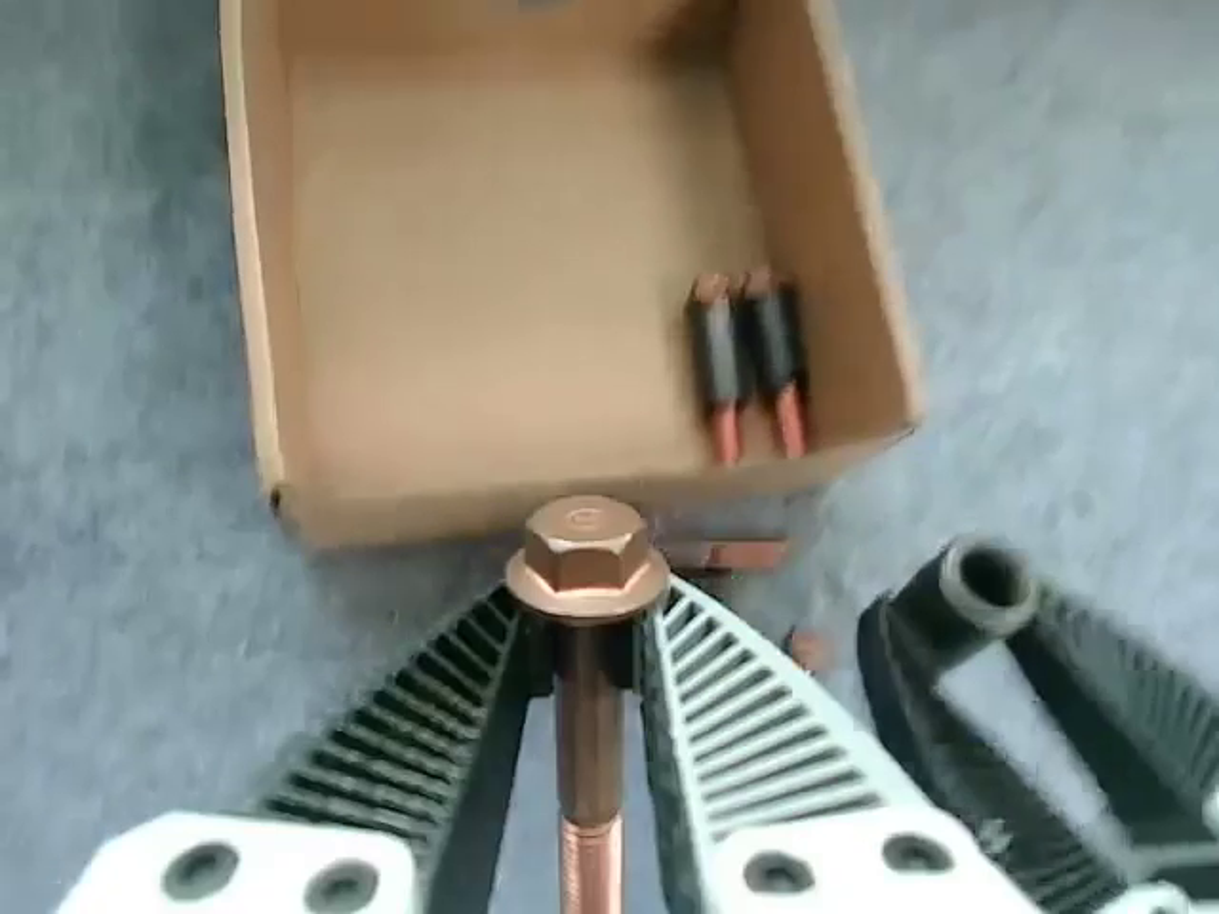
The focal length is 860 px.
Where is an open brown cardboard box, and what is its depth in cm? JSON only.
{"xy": [259, 305], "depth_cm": 21.2}
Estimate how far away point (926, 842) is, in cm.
7.5
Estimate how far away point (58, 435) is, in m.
0.260
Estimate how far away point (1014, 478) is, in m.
0.311
